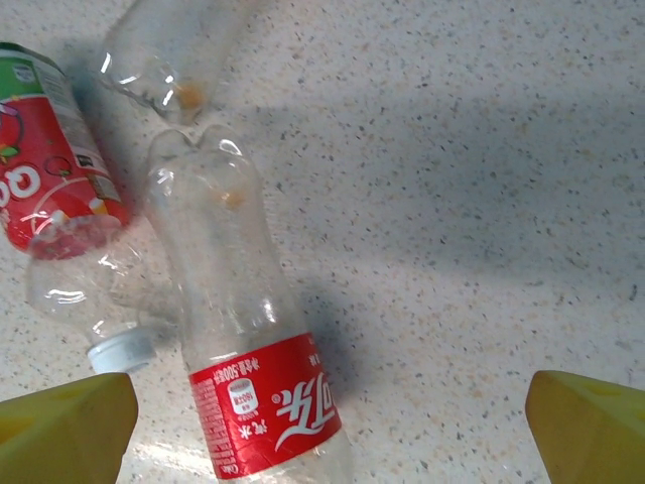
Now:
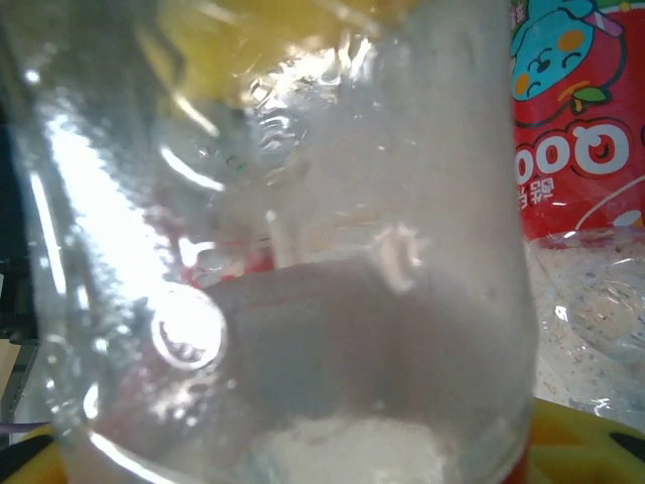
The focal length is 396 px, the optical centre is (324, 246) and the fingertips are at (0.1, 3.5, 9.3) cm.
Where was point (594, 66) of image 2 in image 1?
[6, 134]
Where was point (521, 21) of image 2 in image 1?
out of view
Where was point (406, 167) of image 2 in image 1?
out of view
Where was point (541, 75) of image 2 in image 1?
out of view
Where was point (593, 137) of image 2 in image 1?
[17, 176]
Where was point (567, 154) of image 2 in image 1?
[7, 191]
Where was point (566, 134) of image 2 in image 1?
[3, 179]
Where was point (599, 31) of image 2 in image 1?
[3, 114]
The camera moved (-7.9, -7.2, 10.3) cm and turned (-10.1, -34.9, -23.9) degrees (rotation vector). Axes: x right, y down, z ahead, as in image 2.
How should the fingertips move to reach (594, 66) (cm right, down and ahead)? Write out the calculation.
Match in image 1: (6, 134)
Lens distortion: small
Corrected for the turn = (6, 134) rotated by (10.1, 34.9, 23.9) degrees = (354, 25)
Disparity in x = 354 − 594 = -240 px
Pixels from centre = 354 − 324 = 30 px
Depth = (focal length × move right − pixels from centre × move ahead) / disparity = (396 × (-7.9) − 30 × 10.3) / (-240) = (-3128.4 − 309) / (-240) = -3437.4 / (-240) = 14.3 cm
Right of the camera ≈ 9.9 cm
Down from the camera ≈ -6.6 cm
From the fingertips = (right, down, depth) − fingertips = (9.9, -6.6, 14.3) − (0.1, 3.5, 9.3) = (9.8, -10.1, 5.0) cm
Would closing now pinch that exact spot? no
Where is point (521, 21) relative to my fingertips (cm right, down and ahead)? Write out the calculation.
Match in image 1: out of view, so can't triangulate
Depth by eye ≈ 16.1 cm
Right of the camera ≈ 8.2 cm
Down from the camera ≈ -9.3 cm
From the fingertips = (right, down, depth) − fingertips = (8.2, -9.3, 16.1) − (0.1, 3.5, 9.3) = (8.1, -12.8, 6.8) cm
Would closing now pinch that exact spot? no
